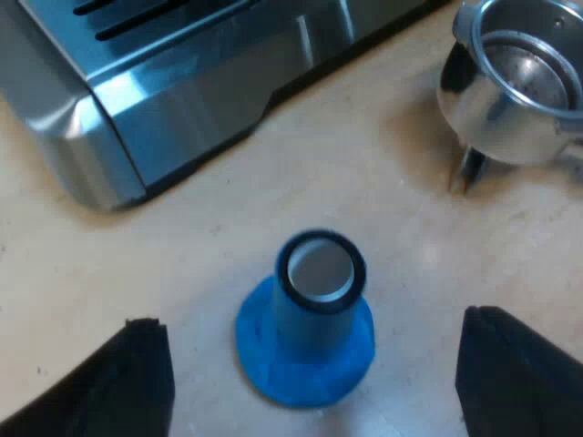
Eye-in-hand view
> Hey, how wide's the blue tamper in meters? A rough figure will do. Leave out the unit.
0.05
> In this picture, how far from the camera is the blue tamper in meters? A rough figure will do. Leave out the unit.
0.15
